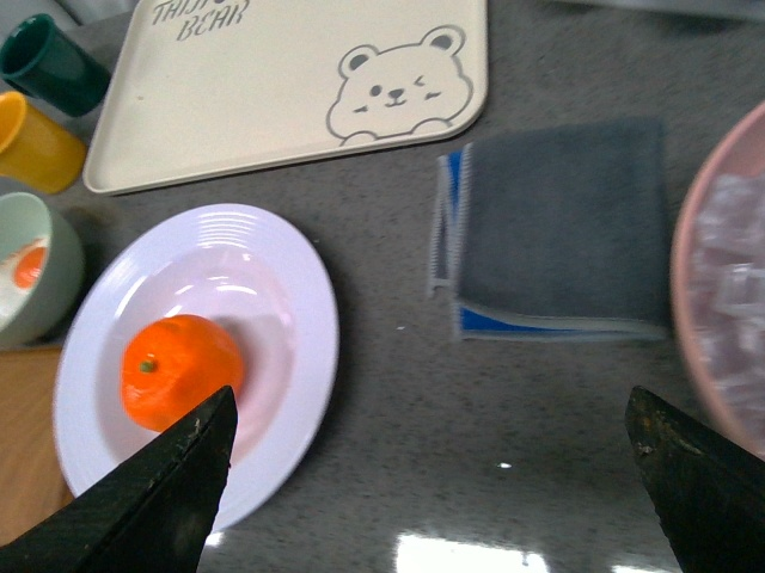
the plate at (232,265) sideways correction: Left by 12 centimetres.
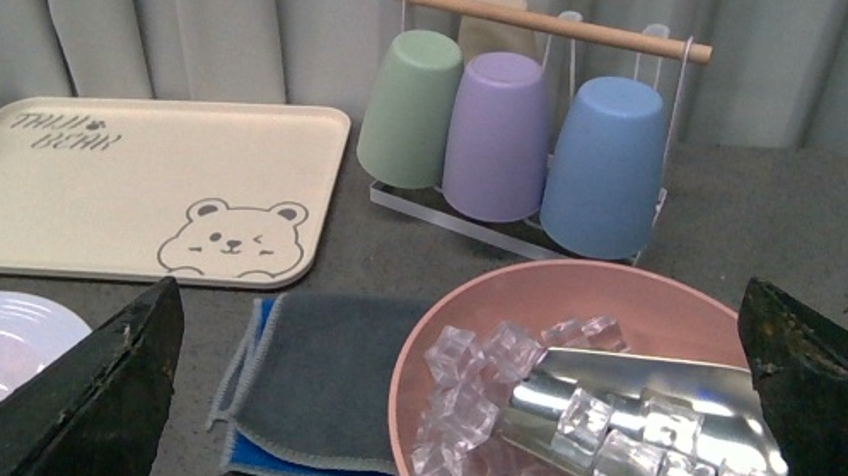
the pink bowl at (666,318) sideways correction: Right by 14 centimetres.
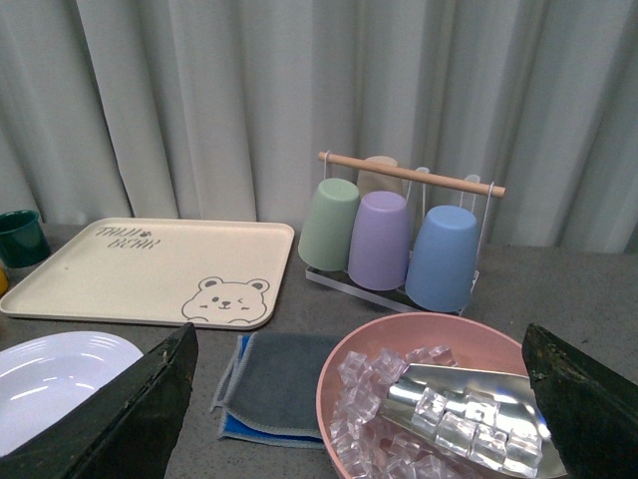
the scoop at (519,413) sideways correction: Right by 14 centimetres.
